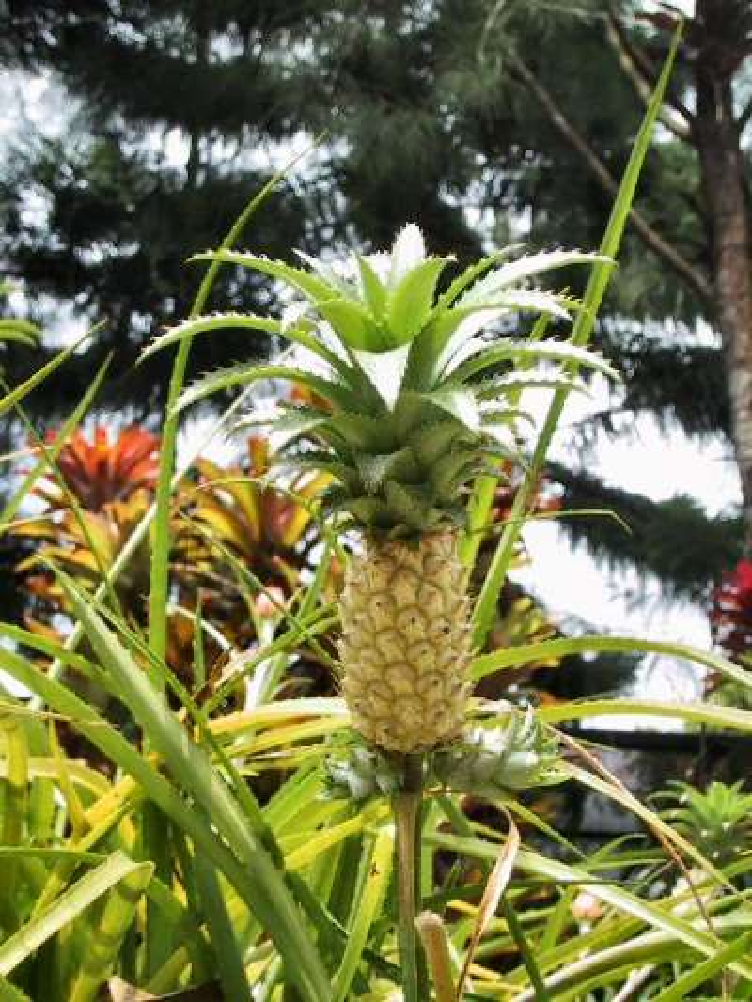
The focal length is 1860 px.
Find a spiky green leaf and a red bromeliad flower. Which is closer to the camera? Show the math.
Spiky green leaf: pixel (273, 271), depth: about 107.4 cm
Red bromeliad flower: pixel (106, 467), depth: about 253.1 cm
Depths: 107.4 < 253.1
Closer: spiky green leaf
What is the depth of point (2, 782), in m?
1.226
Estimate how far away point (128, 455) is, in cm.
253.8
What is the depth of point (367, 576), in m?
1.051
